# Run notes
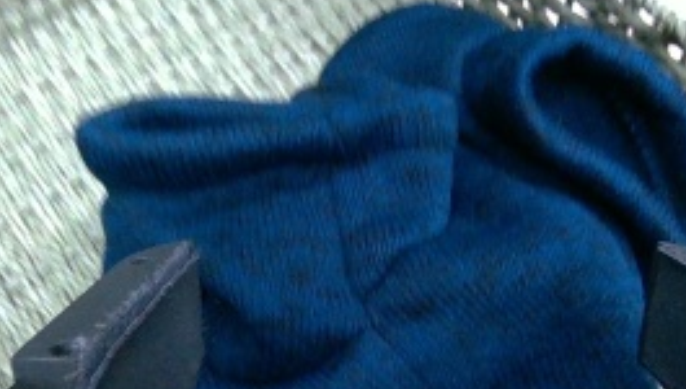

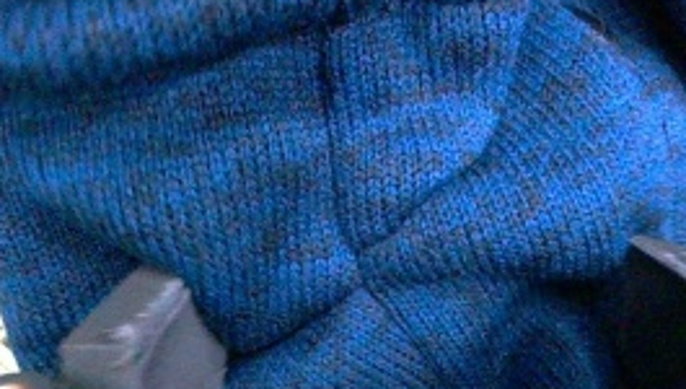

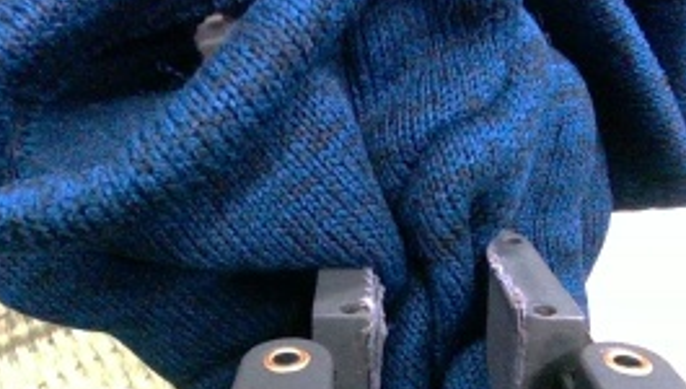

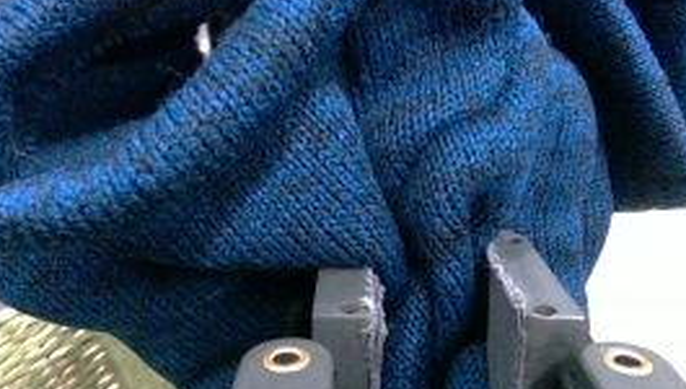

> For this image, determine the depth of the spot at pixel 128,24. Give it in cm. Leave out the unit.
8.6
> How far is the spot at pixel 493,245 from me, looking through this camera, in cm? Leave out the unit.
9.4
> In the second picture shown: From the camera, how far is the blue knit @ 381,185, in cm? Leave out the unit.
8.0
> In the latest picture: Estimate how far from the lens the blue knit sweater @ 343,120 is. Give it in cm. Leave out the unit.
8.7
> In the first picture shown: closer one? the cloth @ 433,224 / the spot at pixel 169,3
cloth @ 433,224
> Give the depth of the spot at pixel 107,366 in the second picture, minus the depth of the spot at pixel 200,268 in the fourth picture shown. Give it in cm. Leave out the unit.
-2.4
